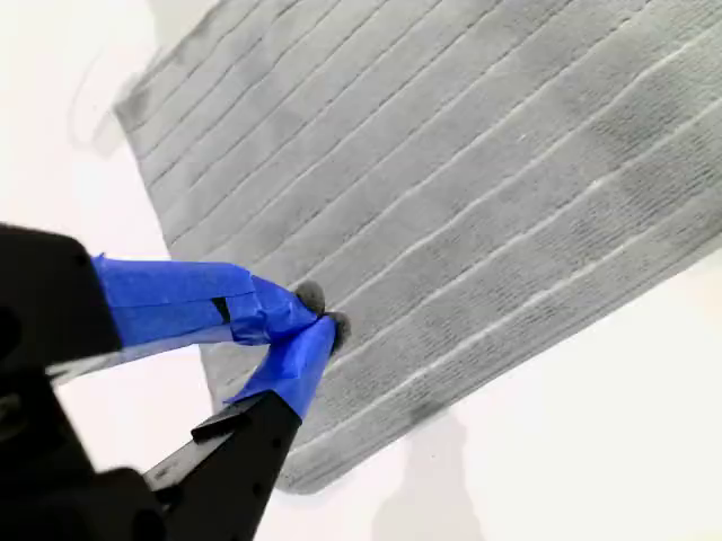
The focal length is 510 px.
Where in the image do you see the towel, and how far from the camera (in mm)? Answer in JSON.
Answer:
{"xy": [451, 169], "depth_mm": 214}

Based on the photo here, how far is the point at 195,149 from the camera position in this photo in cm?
29.2

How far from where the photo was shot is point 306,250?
24.3 centimetres

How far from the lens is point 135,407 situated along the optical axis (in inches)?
11.29

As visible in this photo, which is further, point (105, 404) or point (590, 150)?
point (105, 404)

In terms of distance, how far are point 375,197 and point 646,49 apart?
0.117 meters

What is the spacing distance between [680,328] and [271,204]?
183 mm

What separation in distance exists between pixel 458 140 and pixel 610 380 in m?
0.110

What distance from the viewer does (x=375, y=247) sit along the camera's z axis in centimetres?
22.7

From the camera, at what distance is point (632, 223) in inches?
7.08

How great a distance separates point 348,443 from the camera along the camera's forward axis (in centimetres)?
22.4

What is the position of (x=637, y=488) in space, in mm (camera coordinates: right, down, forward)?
(91, 73, 170)

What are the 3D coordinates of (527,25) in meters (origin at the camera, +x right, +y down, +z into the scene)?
(0.066, -0.099, 0.208)

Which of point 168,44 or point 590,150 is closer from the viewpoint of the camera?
point 590,150

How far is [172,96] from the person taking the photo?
0.309m

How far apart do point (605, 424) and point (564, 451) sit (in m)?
0.017

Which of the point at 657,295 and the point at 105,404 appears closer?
the point at 657,295

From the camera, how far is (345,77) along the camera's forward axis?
0.812 ft
